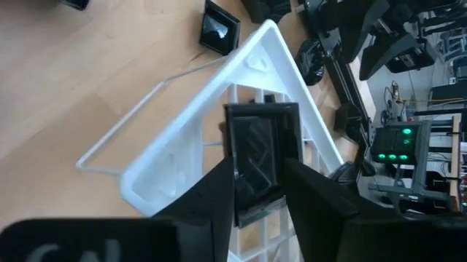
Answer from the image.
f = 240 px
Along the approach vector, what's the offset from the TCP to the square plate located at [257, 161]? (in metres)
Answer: 0.018 m
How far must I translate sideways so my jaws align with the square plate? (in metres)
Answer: 0.002 m to the right
